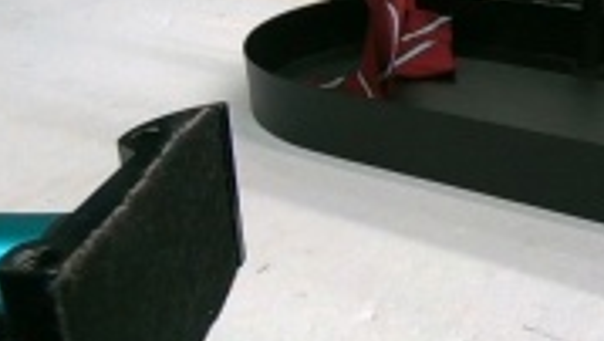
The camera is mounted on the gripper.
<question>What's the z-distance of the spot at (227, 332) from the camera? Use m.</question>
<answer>0.214 meters</answer>
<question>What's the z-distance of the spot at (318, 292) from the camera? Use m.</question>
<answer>0.225 meters</answer>
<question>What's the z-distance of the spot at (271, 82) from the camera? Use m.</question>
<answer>0.312 meters</answer>
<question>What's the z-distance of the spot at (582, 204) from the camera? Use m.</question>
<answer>0.242 meters</answer>
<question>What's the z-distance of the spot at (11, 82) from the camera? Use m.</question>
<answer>0.421 meters</answer>
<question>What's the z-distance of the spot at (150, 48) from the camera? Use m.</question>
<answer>0.461 meters</answer>
